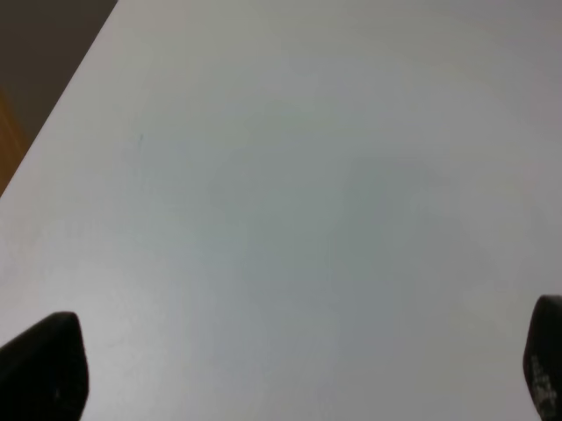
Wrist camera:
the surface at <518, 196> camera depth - 17.5 inches
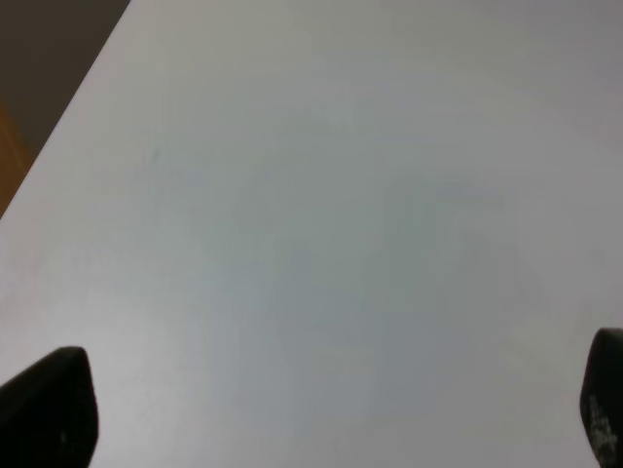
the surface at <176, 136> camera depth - 18.3 inches
